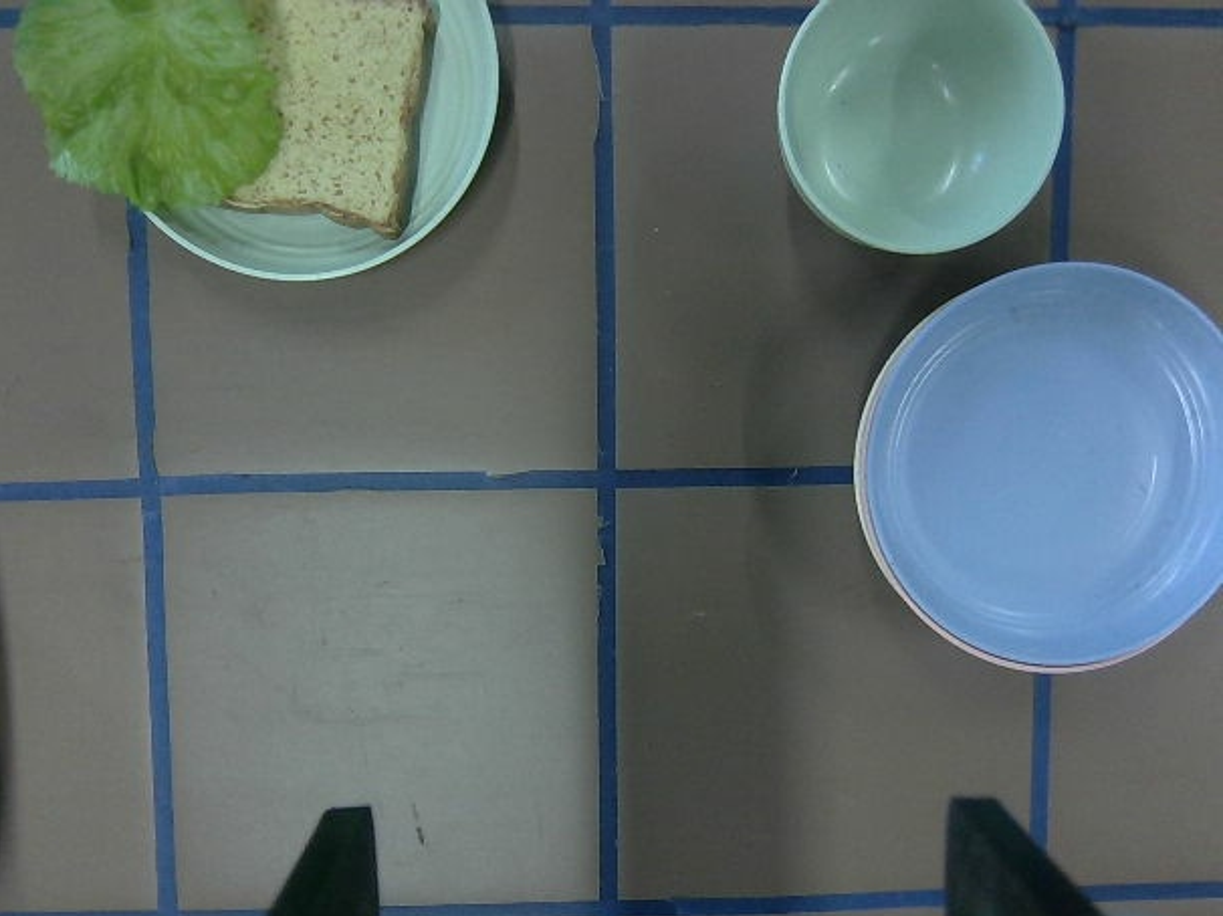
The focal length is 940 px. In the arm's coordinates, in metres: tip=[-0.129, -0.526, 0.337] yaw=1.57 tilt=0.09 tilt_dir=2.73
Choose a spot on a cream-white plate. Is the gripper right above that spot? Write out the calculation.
Cream-white plate: at (269, 247)
Going straight down, the gripper lands at: (588, 574)
Offset right in the picture ≈ -0.160 m
Offset up in the picture ≈ 0.175 m
Picture right, in the arm's axes = (cos(yaw), sin(yaw)) = (cos(1.57), sin(1.57)) = (0.001, 1.000)
Picture up, in the arm's axes = (-sin(yaw), cos(yaw)) = (-1.000, 0.001)
Move = offset right × picture right + offset up × picture up = -0.160 × (0.001, 1.000) + 0.175 × (-1.000, 0.001) = (-0.175, -0.160) m
Target = tip + move = (-0.129, -0.526) + (-0.175, -0.160) = (-0.304, -0.686) m
Length of the move = √((-0.175)² + (-0.160)²) = 0.237 m
Lined up (within 0.02 m)? 0.237 ≥ 0.02, so no
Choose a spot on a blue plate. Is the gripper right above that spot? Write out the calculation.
Blue plate: at (1042, 448)
Going straight down, the gripper lands at: (588, 574)
Offset right in the picture ≈ 0.245 m
Offset up in the picture ≈ 0.063 m
Picture right, in the arm's axes = (cos(yaw), sin(yaw)) = (cos(1.57), sin(1.57)) = (0.001, 1.000)
Picture up, in the arm's axes = (-sin(yaw), cos(yaw)) = (-1.000, 0.001)
Move = offset right × picture right + offset up × picture up = 0.245 × (0.001, 1.000) + 0.063 × (-1.000, 0.001) = (-0.063, 0.245) m
Target = tip + move = (-0.129, -0.526) + (-0.063, 0.245) = (-0.192, -0.281) m
Length of the move = √((-0.063)² + 0.245²) = 0.253 m
Lined up (within 0.02 m)? 0.253 ≥ 0.02, so no
